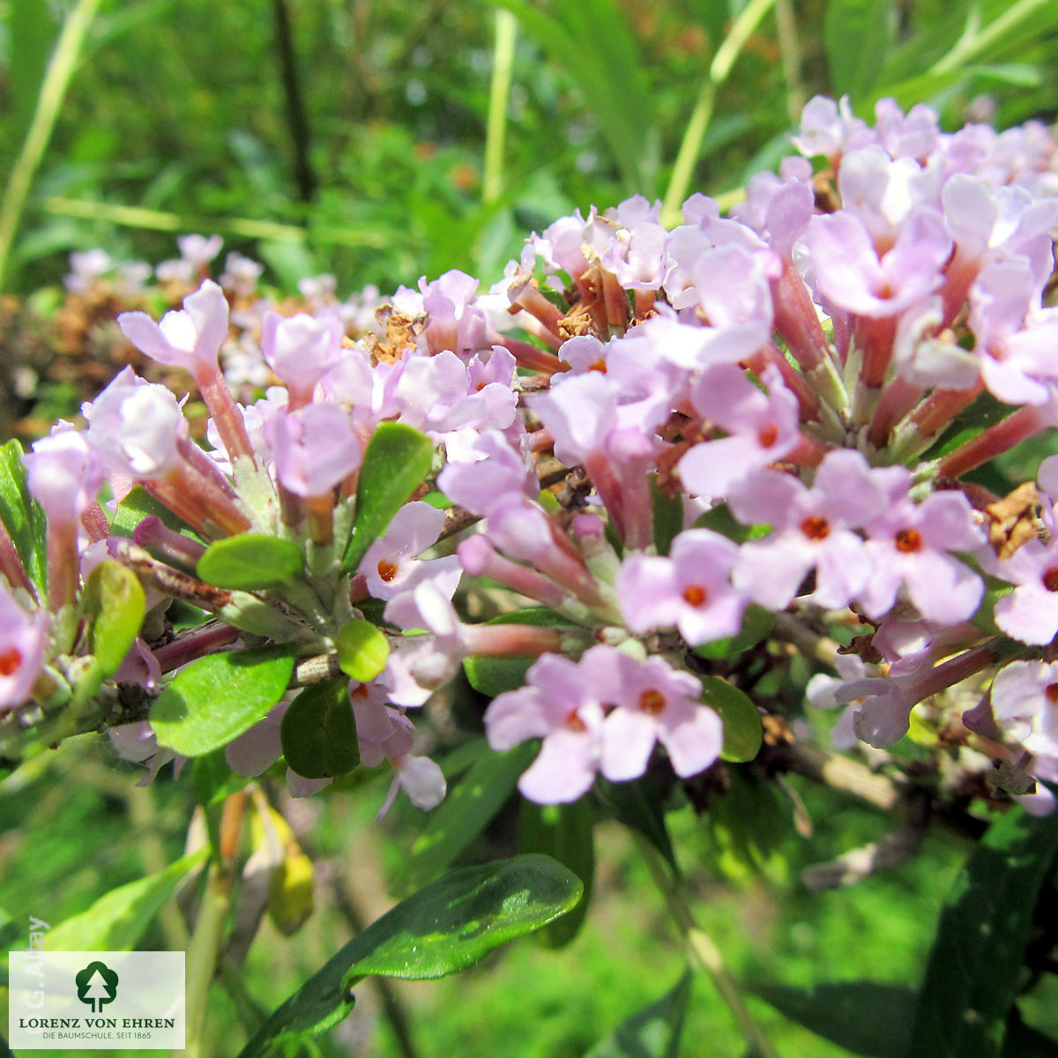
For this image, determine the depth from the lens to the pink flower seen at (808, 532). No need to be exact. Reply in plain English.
The camera sees the pink flower seen at (808, 532) at a depth of 6 cm.
